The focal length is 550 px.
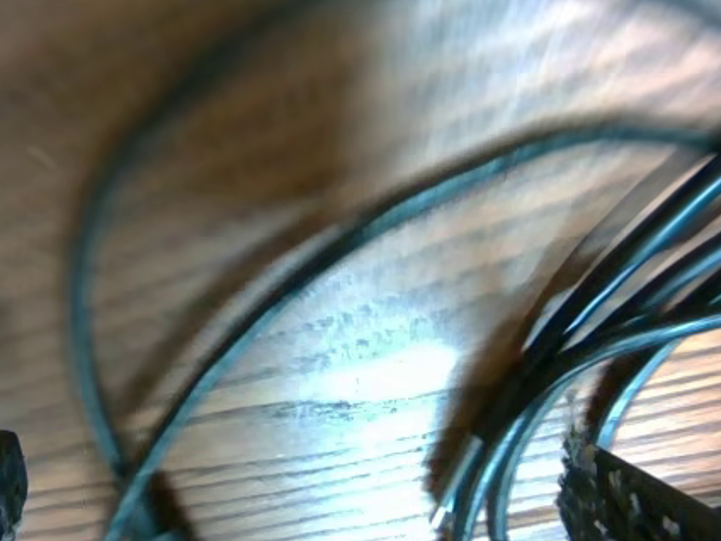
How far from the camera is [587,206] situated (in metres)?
0.102

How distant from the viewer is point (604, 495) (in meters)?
0.088

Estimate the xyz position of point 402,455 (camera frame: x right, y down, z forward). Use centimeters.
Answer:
(0.9, 4.1, 12.4)

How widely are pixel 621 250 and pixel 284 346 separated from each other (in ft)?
0.213

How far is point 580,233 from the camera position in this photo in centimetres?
10.4

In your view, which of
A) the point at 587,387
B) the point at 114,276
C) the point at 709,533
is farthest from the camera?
the point at 587,387

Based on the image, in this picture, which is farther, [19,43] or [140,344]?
[140,344]

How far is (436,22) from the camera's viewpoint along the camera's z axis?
8.5cm

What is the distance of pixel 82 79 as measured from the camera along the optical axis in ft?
0.266

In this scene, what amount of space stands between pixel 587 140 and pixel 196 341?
7.8 centimetres

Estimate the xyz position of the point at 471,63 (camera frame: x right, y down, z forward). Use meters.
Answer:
(0.017, -0.032, 0.088)

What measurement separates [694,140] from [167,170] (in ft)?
0.291

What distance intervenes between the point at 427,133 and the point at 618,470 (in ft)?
0.194

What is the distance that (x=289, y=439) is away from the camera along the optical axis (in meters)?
0.118

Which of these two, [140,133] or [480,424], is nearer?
[140,133]

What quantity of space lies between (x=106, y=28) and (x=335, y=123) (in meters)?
0.038

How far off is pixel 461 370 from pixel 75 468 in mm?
86

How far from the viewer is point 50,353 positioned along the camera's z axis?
101 millimetres

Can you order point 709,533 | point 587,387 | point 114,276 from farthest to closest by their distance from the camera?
point 587,387 > point 114,276 > point 709,533

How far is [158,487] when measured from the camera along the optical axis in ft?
0.393

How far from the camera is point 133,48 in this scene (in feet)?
0.263

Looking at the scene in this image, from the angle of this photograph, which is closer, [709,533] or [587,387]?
[709,533]

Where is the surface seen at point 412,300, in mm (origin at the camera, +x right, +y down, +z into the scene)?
(9, 6, 106)
